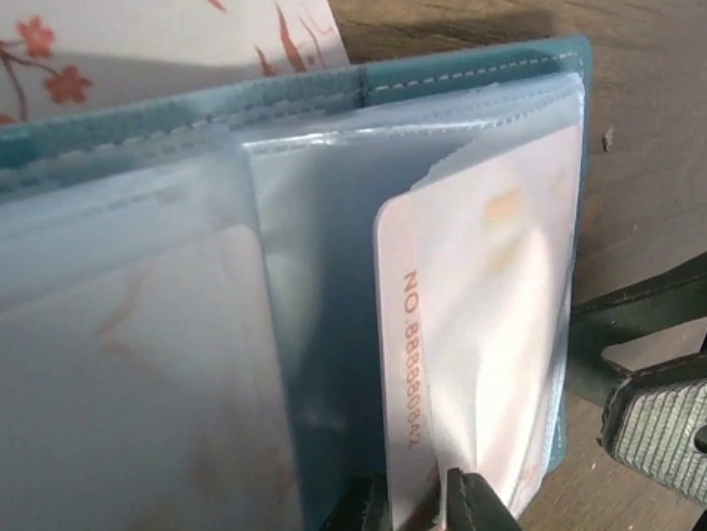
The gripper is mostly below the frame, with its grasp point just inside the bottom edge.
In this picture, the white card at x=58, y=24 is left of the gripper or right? Left
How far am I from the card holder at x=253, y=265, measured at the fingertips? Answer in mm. Approx. 51 mm
